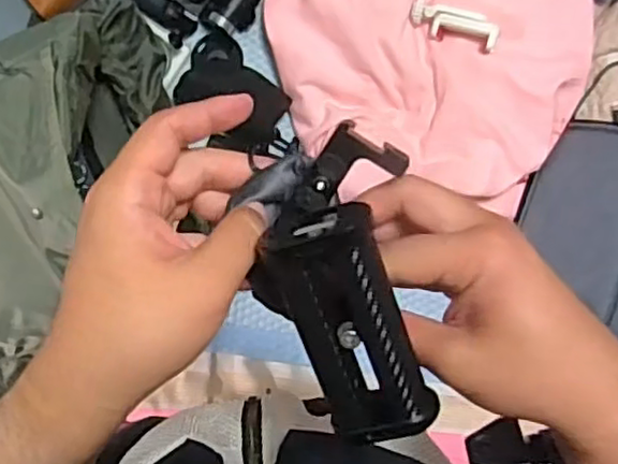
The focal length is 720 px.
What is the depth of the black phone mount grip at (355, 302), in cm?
32.5
